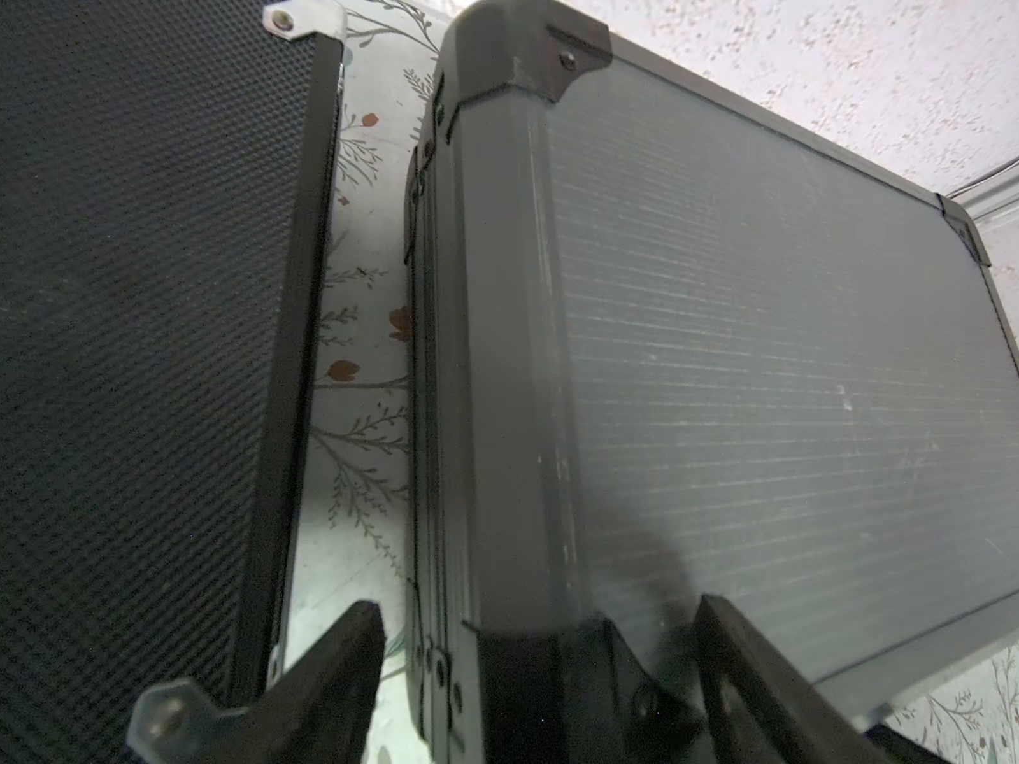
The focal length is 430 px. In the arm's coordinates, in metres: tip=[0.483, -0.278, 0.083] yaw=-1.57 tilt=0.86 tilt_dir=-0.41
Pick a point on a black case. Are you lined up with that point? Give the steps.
Black case: pixel (151, 120)
Spot straight below the gripper: (548, 619)
Offset right in the picture ≈ -0.098 m
Offset up in the picture ≈ 0.108 m
Picture right, in the arm's axes = (cos(yaw), sin(yaw)) = (cos(-1.57), sin(-1.57)) = (0.001, -1.000)
Picture up, in the arm's axes = (-sin(yaw), cos(yaw)) = (1.000, 0.001)
Move = offset right × picture right + offset up × picture up = -0.098 × (0.001, -1.000) + 0.108 × (1.000, 0.001) = (0.108, 0.098) m
Target = tip + move = (0.483, -0.278) + (0.108, 0.098) = (0.591, -0.180) m
Length of the move = √(0.108² + 0.098²) = 0.146 m
Lined up (within 0.02 m)? 0.146 ≥ 0.02, so no
